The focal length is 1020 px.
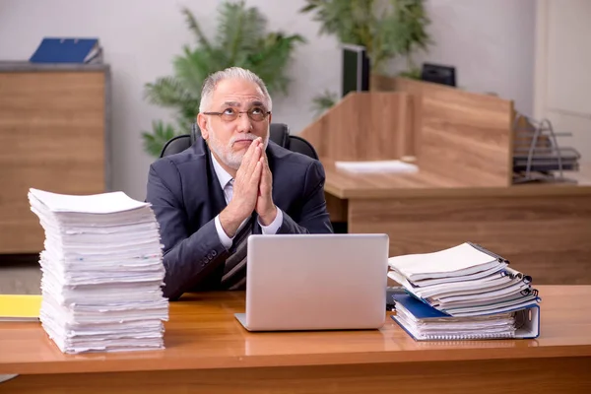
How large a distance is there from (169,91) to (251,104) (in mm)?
3949

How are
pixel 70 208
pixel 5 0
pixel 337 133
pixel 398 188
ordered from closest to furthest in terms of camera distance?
pixel 70 208 → pixel 398 188 → pixel 337 133 → pixel 5 0

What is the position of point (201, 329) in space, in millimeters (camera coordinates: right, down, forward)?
(-213, 300, 2311)

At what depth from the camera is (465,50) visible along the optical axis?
7426 millimetres

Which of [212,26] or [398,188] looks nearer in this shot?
[398,188]

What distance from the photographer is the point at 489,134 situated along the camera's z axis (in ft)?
15.0

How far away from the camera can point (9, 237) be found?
6215 millimetres

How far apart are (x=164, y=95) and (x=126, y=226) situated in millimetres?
4642

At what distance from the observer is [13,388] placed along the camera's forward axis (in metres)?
2.07

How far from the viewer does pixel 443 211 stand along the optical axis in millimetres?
4531

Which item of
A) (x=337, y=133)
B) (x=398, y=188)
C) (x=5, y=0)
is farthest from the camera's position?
(x=5, y=0)

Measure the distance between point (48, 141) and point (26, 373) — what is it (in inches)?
171

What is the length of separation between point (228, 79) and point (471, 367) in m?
1.11

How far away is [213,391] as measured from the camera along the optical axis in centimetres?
213

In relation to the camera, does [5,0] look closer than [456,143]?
No

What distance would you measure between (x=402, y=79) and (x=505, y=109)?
1.50m

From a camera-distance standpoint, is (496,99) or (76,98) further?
(76,98)

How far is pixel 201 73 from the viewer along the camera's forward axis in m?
6.55

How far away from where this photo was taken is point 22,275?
240 inches

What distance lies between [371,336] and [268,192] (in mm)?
519

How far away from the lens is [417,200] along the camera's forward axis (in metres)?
4.51

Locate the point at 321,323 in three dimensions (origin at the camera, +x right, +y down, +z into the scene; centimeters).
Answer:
(6, 28, 228)

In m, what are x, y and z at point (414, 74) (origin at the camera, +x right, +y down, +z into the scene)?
(0.79, -0.82, 6.82)
